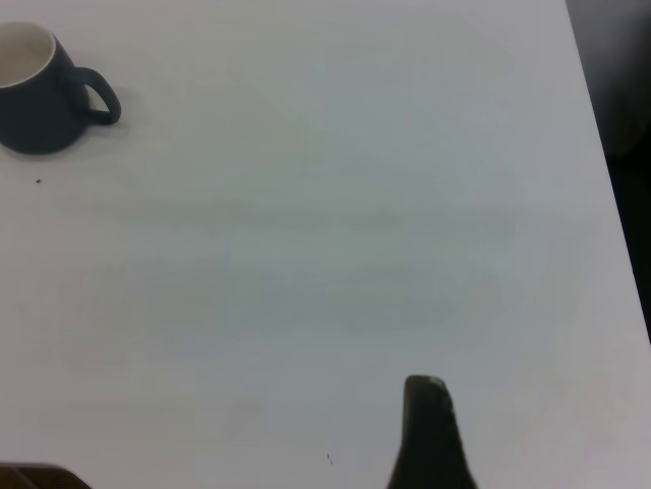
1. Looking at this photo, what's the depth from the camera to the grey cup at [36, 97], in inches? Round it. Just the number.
20
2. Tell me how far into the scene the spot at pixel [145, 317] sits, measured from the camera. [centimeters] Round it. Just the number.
49
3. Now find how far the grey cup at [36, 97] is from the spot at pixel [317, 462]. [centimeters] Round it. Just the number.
36
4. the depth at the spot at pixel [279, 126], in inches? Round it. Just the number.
23
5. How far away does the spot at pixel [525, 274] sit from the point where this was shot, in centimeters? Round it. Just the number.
51
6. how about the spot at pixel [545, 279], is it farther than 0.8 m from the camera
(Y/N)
N
